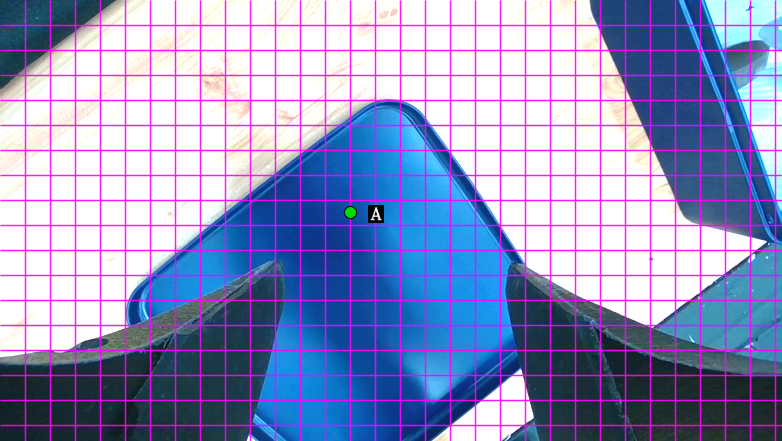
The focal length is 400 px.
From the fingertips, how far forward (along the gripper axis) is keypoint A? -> 63 mm.
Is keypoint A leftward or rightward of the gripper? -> Left.
